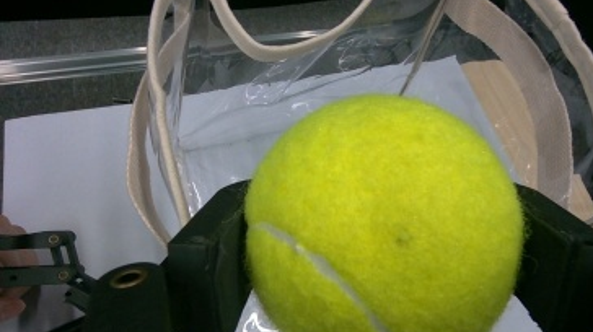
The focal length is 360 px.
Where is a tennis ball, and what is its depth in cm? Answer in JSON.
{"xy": [385, 215], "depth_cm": 6.6}
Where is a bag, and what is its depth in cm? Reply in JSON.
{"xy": [531, 74], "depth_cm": 23.4}
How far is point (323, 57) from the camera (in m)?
0.413
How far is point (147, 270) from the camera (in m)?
0.066
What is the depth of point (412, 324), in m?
0.065
